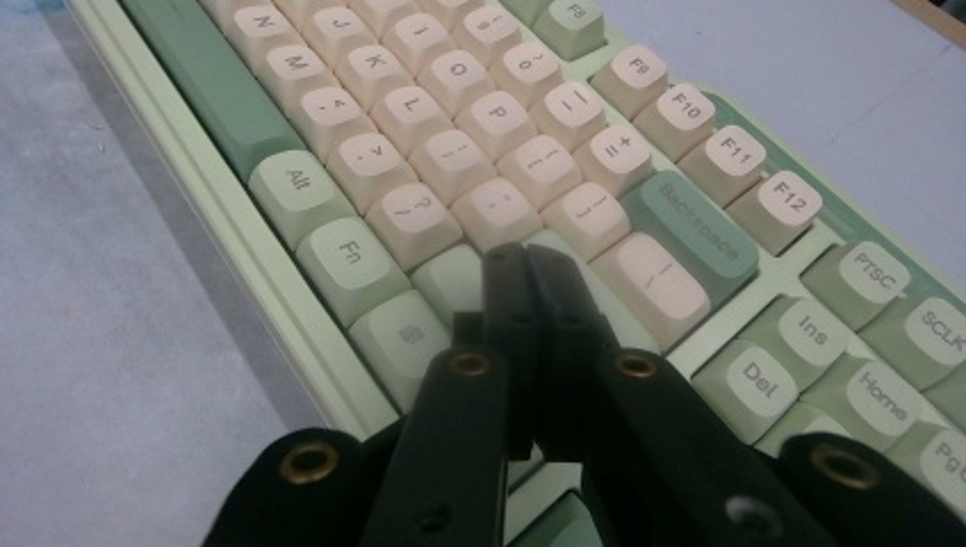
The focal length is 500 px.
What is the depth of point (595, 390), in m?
0.072
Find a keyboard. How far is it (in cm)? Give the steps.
Position in the image: (456, 147)
Edge pixels: (176, 178), (940, 281)
Apparent span = sqrt((940 - 176)^2 + (281 - 178)^2) = 771 px
True span ≈ 20.4 cm
Depth = focal length * true span / apparent span = 500 * 20.4 / 771 = 13.2 cm
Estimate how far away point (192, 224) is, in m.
0.137
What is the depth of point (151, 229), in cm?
13.4
